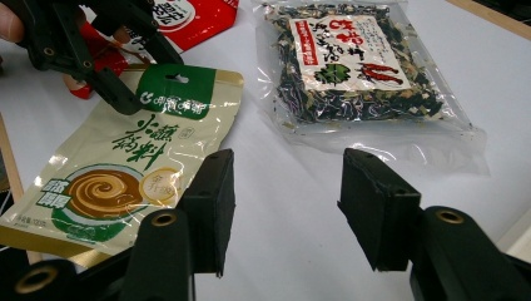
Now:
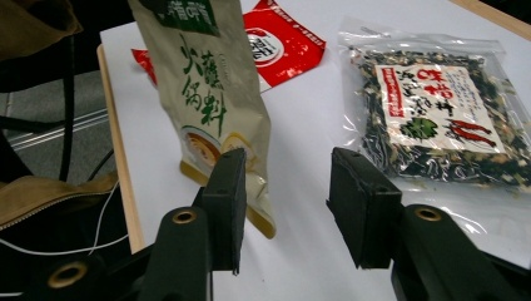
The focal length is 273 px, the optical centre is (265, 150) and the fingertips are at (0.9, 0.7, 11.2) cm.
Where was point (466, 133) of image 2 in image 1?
[376, 74]
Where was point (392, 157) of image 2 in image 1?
[308, 103]
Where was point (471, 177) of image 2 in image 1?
[382, 113]
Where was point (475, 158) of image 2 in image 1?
[385, 96]
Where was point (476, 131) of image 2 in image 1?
[385, 71]
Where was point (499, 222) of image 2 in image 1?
[406, 149]
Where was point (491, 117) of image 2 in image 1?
[398, 58]
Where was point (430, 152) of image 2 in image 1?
[344, 94]
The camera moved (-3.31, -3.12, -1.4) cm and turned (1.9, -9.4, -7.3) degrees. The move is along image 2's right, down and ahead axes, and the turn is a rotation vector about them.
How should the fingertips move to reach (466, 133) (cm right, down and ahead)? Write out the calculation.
In image 1: (376, 74)
Lens distortion: small
Corrected for the turn = (376, 74) rotated by (-1.9, 9.4, 7.3) degrees = (440, 96)
Disparity in y = 96 - 133 = -37 px
Pixels from centre = 96 - 150 = -54 px
Depth = (focal length × move down - pixels from centre × move ahead) / disparity = (273 × (-3.12) - (-54) × (-1.4)) / (-37) = (-851.76 - 75.6) / (-37) = -927.36 / (-37) = 25.1 cm
Right of the camera ≈ 18.7 cm
Down from the camera ≈ -1.6 cm
From the fingertips = (right, down, depth) - fingertips = (18.7, -1.6, 25.1) - (0.9, 0.7, 11.2) = (17.8, -2.3, 13.9) cm
Would closing now pinch that exact spot? no
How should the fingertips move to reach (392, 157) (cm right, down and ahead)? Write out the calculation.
In image 1: (308, 103)
Lens distortion: small
Corrected for the turn = (308, 103) rotated by (-1.9, 9.4, 7.3) degrees = (360, 119)
Disparity in y = 119 - 157 = -38 px
Pixels from centre = 119 - 150 = -31 px
Depth = (focal length × move down - pixels from centre × move ahead) / disparity = (273 × (-3.12) - (-31) × (-1.4)) / (-38) = (-851.76 - 43.4) / (-38) = -895.16 / (-38) = 23.6 cm
Right of the camera = (x - centre x) × depth / focal length = (392 - 265) × 23.6 / 273 = 11.0 cm
Down from the camera = (y - centre y) × depth / focal length = (157 - 150) × 23.6 / 273 = 0.6 cm
From the fingertips = (right, down, depth) - fingertips = (11.0, 0.6, 23.6) - (0.9, 0.7, 11.2) = (10.1, -0.1, 12.4) cm
Would closing now pinch that exact spot? no
